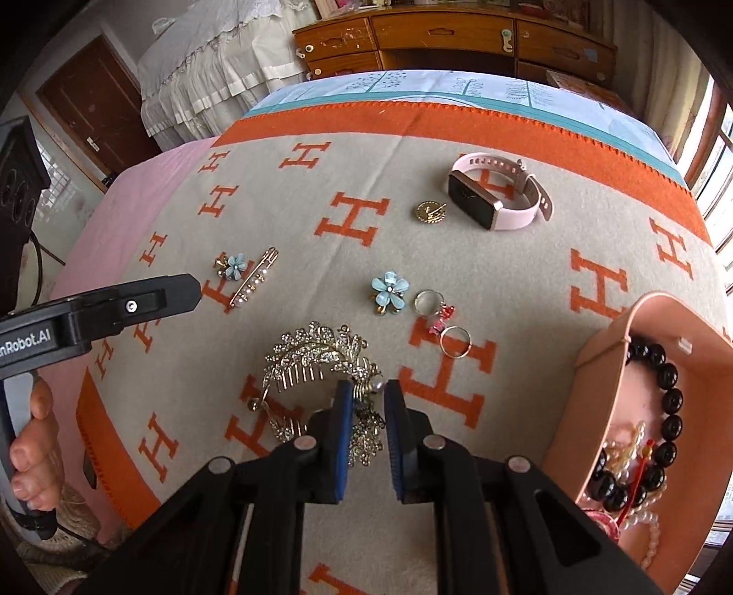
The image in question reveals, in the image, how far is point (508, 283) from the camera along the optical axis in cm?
14.3

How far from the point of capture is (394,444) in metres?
0.08

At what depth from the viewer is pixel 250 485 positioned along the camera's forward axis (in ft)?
0.20

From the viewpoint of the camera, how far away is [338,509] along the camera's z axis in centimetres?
11.8

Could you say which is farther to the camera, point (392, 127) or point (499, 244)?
point (392, 127)

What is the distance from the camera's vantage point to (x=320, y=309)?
0.17 meters

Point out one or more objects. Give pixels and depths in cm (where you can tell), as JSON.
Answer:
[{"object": "peach tray", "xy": [600, 365], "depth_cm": 8.8}, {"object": "rhinestone hair comb", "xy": [311, 356], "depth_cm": 13.6}, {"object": "wooden dresser", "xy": [449, 41]}, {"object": "black bead bracelet", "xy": [664, 403]}, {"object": "pink smartwatch", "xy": [497, 192]}, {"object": "pink charm", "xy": [442, 323], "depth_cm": 14.3}]

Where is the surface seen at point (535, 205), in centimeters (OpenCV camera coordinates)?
(10.2, -6.7, 13.9)

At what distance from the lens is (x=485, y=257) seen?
15.2 centimetres

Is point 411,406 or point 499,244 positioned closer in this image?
point 411,406

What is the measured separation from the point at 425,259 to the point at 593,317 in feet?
0.35

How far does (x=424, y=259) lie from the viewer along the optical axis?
0.16 meters

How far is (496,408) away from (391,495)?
67mm

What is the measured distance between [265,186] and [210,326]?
0.14 m

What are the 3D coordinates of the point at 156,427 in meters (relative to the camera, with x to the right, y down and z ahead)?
(-0.169, 0.090, 0.165)

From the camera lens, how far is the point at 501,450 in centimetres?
11.2

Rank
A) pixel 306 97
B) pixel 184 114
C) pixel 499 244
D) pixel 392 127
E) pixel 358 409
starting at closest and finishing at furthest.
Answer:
1. pixel 358 409
2. pixel 499 244
3. pixel 392 127
4. pixel 306 97
5. pixel 184 114

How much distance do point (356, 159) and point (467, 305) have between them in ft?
0.53
